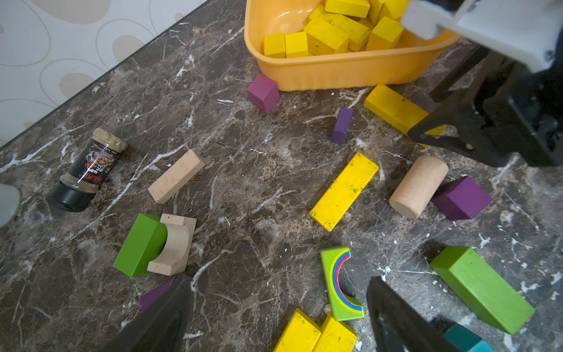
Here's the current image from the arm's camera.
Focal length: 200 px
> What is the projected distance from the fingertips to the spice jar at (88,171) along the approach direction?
0.172 m.
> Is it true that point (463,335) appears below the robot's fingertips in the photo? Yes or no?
Yes.
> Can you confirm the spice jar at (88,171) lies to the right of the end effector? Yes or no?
No.
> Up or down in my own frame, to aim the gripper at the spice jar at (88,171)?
Down.
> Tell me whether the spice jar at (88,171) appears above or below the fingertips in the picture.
Above.
